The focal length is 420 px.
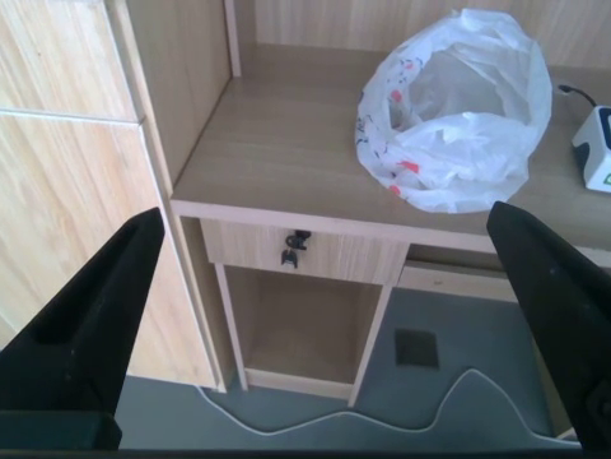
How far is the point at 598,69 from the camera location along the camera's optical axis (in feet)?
2.631

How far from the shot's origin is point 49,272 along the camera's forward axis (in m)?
0.693

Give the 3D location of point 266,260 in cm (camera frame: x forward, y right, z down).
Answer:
(61.2, -5.6, 4.7)

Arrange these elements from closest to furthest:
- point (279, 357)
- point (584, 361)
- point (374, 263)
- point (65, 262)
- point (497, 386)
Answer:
point (584, 361)
point (374, 263)
point (65, 262)
point (279, 357)
point (497, 386)

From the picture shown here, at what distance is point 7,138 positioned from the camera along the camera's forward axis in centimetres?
49.2

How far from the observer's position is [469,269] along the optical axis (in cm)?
59.7

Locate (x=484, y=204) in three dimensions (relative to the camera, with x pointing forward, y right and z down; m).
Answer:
(0.533, 0.223, -0.030)

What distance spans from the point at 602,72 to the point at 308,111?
0.566 meters

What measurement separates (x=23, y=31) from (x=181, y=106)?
0.188m

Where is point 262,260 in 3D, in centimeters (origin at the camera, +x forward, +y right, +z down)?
(61.3, -6.2, 4.8)

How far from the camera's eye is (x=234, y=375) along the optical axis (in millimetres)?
1060

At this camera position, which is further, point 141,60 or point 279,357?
point 279,357

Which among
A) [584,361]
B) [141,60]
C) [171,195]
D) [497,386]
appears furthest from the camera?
[497,386]

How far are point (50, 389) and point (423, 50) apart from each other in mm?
664

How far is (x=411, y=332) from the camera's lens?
45.34 inches

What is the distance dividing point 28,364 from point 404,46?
66.3 centimetres

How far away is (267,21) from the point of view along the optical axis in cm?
79.2

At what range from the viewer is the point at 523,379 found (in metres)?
1.092

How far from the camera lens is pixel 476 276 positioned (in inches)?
23.38

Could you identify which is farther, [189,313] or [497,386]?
[497,386]

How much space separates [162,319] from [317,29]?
24.09 inches

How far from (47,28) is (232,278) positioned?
0.456 m
